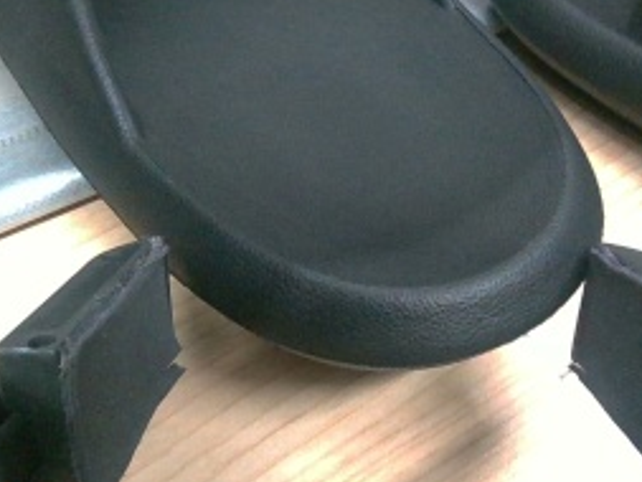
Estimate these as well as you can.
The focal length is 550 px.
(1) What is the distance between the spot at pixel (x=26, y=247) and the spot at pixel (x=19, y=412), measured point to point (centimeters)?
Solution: 8.9 centimeters
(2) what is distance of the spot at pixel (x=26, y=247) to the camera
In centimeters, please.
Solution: It's about 13.9 centimeters away.
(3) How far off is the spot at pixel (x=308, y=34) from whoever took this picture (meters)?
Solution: The spot at pixel (x=308, y=34) sits about 0.126 meters away.
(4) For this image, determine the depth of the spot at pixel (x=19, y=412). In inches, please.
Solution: It's about 2.4 inches away.
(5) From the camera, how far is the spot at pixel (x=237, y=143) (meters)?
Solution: Somewhere near 0.101 meters.
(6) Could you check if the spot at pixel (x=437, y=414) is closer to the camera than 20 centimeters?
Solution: Yes.
